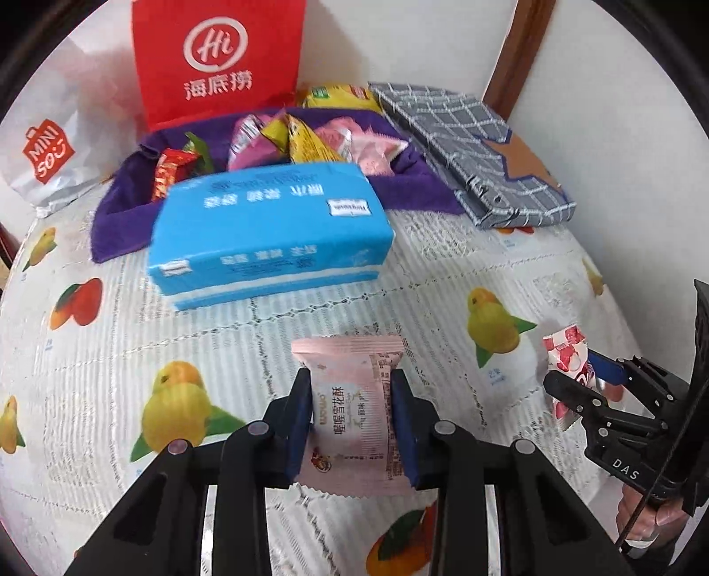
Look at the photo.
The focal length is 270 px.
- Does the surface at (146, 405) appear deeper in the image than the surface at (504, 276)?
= no
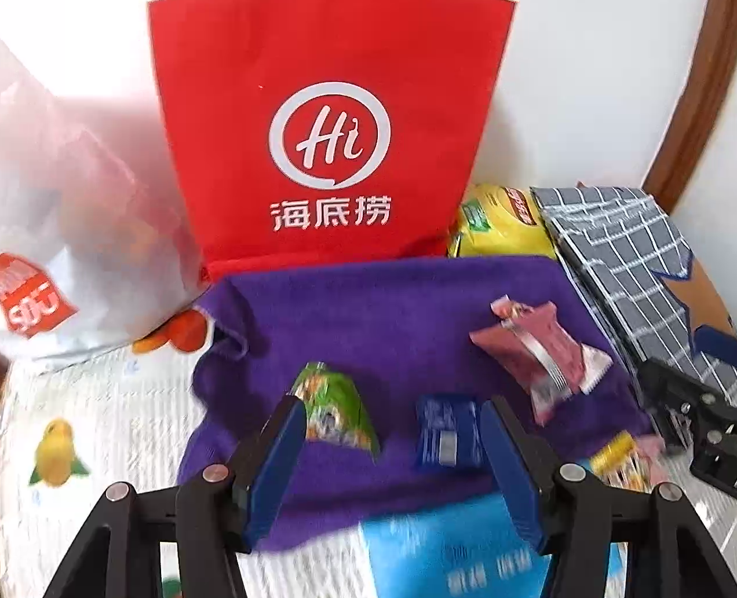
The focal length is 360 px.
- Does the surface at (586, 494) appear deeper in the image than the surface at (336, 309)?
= no
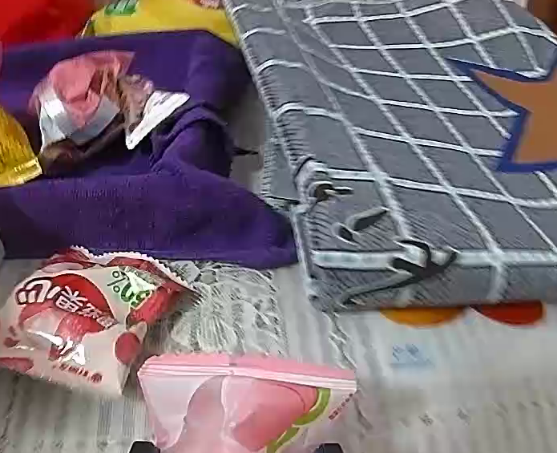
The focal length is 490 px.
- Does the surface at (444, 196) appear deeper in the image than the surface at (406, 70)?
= no
